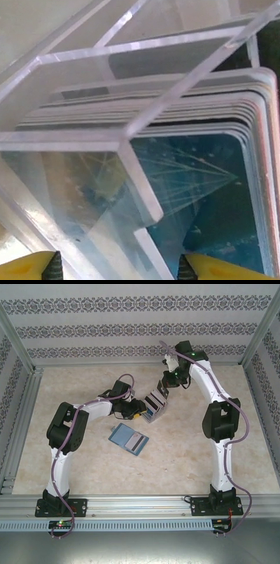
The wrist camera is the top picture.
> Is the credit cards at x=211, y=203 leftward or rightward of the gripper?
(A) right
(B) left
(A) right
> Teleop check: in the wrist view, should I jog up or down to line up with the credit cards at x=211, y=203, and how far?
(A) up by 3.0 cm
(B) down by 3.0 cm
(A) up by 3.0 cm
